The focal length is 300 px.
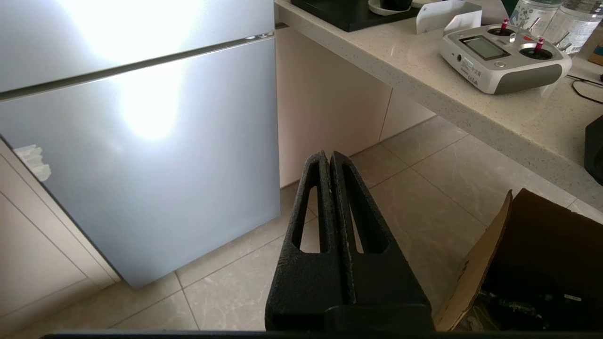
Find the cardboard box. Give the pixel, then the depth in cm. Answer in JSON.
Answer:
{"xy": [532, 263], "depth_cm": 102.1}

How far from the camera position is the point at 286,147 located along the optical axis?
119.3cm

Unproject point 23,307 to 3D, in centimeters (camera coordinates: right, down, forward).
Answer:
(-86.3, 42.6, 94.8)

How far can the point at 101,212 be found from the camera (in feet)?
2.62

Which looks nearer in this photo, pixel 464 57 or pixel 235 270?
pixel 464 57

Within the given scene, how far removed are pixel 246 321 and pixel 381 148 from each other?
1.04m

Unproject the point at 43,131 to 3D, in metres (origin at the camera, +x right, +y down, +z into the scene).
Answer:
(-0.523, -0.079, 0.617)

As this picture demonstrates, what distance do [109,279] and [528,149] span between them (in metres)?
1.26

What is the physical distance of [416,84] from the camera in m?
0.54

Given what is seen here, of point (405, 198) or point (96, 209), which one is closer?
point (96, 209)

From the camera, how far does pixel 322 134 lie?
1.27 metres

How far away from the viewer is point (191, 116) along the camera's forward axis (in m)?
0.78

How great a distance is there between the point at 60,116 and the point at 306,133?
788 mm

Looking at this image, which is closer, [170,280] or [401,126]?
[170,280]

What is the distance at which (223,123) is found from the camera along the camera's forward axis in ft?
2.80

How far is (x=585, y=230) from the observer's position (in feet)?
2.88

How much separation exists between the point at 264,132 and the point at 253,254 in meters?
0.51

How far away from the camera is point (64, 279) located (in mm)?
969
